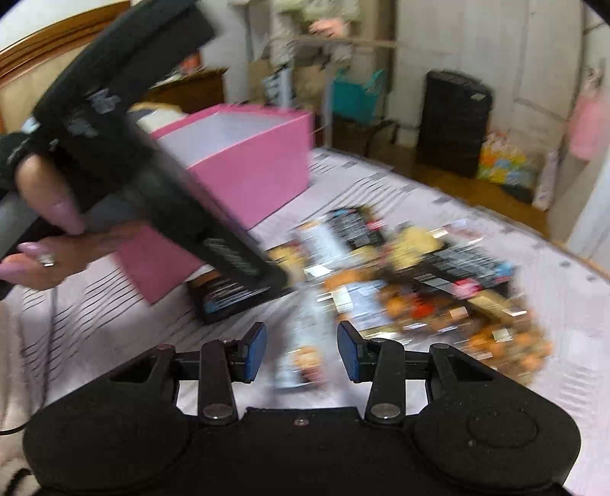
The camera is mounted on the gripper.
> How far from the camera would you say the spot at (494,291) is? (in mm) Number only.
187
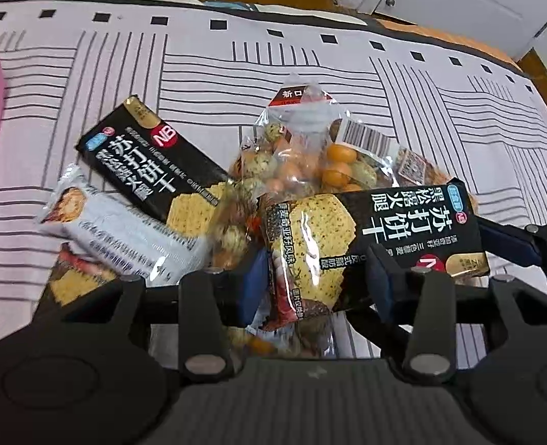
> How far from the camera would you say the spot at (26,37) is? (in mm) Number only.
252
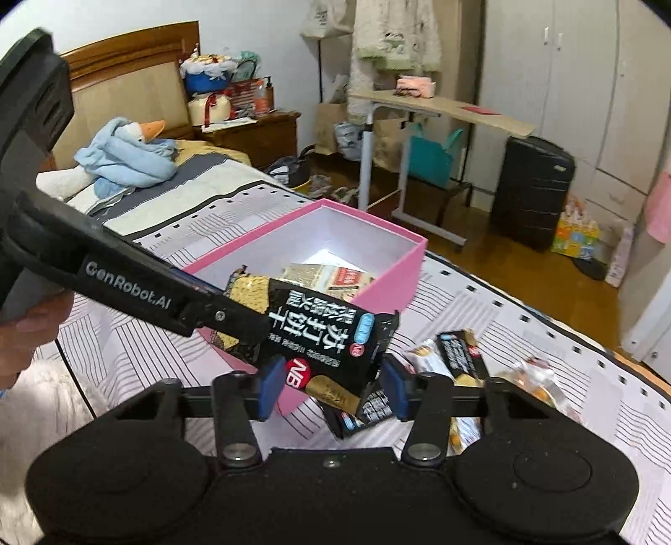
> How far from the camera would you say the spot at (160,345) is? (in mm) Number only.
412
